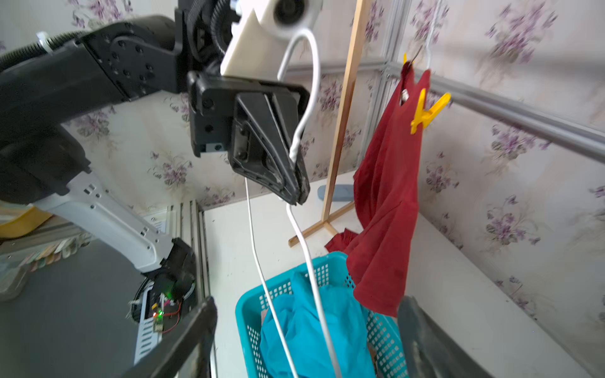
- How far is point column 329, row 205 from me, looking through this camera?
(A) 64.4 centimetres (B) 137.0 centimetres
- (A)
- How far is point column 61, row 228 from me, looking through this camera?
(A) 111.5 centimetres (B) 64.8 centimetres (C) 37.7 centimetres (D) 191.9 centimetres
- (B)
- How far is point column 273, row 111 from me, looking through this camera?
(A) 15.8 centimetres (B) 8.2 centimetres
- (A)
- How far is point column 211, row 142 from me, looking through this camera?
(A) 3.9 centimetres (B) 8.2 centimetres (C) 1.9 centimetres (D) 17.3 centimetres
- (D)
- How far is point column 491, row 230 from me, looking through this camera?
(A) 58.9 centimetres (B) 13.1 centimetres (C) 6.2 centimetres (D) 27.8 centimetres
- (A)
